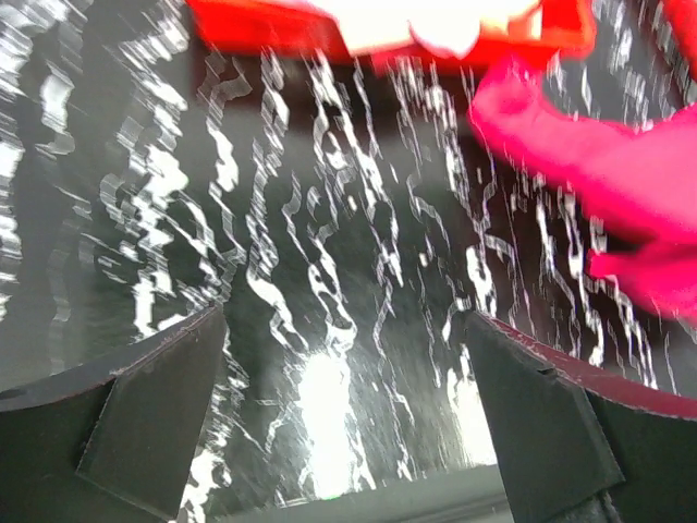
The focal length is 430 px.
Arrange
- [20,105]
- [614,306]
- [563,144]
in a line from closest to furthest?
1. [20,105]
2. [563,144]
3. [614,306]

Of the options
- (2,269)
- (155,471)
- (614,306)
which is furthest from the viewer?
(614,306)

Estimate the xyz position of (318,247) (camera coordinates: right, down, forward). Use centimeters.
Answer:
(-2.9, -1.7, 39.7)

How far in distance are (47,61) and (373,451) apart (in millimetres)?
445

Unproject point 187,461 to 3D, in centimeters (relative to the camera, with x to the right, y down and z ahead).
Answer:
(-4.6, 5.5, 11.9)

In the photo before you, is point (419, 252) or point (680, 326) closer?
point (419, 252)

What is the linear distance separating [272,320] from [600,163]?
13.04 inches

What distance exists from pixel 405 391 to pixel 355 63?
1.132 feet

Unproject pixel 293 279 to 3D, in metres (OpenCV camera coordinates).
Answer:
(-0.051, 0.012, 0.383)

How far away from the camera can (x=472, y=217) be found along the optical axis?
452 millimetres

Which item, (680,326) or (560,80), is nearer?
(680,326)

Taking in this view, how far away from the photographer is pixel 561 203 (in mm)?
491

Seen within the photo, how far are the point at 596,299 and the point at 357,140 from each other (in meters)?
0.317

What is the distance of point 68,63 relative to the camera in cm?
37.4

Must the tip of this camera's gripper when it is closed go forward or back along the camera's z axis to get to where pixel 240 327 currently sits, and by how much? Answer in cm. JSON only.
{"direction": "forward", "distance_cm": 21.1}

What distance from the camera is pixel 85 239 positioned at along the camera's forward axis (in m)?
0.344

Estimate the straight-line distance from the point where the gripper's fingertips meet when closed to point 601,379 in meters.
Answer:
0.082

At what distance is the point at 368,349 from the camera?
1.267 ft

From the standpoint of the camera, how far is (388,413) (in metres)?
0.377

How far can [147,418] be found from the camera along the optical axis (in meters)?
0.093

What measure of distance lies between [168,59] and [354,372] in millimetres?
342

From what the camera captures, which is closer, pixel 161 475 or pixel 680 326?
pixel 161 475

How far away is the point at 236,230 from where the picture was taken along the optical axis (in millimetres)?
380

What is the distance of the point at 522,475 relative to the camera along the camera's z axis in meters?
0.104

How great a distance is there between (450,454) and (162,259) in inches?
12.07

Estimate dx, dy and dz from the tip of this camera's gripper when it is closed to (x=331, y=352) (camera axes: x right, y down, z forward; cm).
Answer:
(-1.4, 5.8, 22.7)

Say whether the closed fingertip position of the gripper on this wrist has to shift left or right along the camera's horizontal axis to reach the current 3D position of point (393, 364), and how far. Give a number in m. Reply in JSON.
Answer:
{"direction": "right", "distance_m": 0.042}
